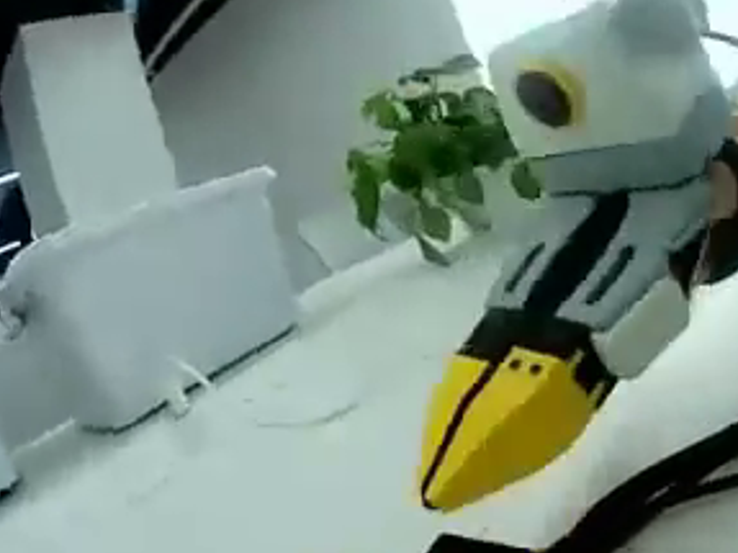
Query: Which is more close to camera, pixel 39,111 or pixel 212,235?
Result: pixel 212,235
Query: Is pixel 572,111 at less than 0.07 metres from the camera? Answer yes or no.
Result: No
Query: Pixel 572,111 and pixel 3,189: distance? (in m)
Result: 5.73
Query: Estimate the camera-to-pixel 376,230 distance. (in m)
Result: 0.90
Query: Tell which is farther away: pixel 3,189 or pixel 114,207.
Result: pixel 3,189
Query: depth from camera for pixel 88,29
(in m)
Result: 2.66
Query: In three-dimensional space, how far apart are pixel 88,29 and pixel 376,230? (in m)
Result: 2.81
